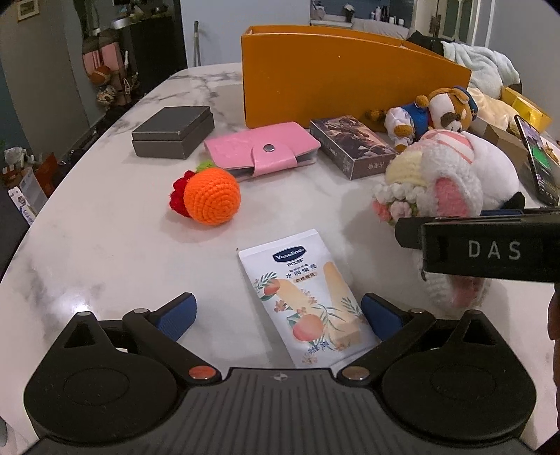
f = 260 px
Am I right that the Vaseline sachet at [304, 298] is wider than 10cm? No
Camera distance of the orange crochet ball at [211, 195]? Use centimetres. Close to 17.0cm.
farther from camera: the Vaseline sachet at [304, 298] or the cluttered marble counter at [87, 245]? The cluttered marble counter is further.
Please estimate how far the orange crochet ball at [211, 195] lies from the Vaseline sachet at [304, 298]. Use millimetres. I get 89mm.
